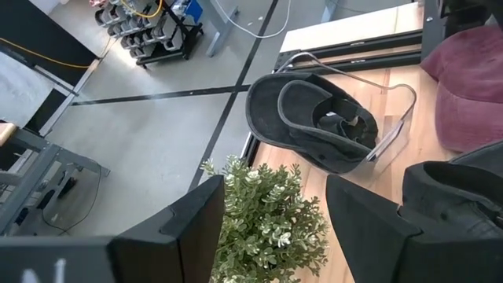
Left or right of the gripper: the maroon hat seen at (464, 64)? Tell me briefly.
=> Confirmed: right.
The brim seen at (468, 119): nearer than 30 inches to the end effector's fingertips?
=> Yep
The potted plant seen at (259, 207) is the target. How far do I shift sideways and vertically to align? Tell me briefly.
=> 0.1 inches left and 4.5 inches down, then it's aligned.
I need the approach-axis distance from the fingertips to the maroon hat seen at (464, 64). Tell me briefly.
=> Around 12.0 inches to go.
In the wrist-mounted camera's frame, is an up or a down shift needed to point at the maroon hat seen at (464, 64)? Answer in a sentence.
=> The gripper should go up.
